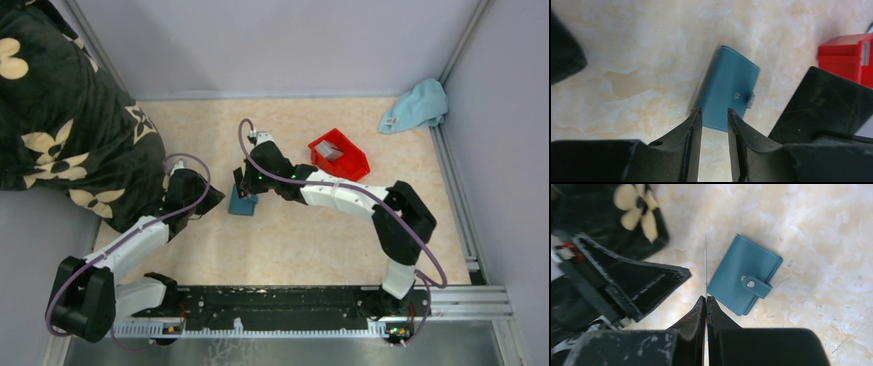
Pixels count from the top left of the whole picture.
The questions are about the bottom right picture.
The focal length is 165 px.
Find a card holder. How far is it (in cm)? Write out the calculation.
Pixel: (744, 275)
Edges: (727, 308), (762, 246)
Span in pixels = sqrt((762 - 727)**2 + (308 - 246)**2) = 71 px
Physical span ~ 10.5 cm
Distance from the camera = focal length * physical span / span in pixels = 165 * 10.5 / 71 = 24.4 cm
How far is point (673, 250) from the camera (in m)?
0.323
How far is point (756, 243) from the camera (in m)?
0.250
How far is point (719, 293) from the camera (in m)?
0.259
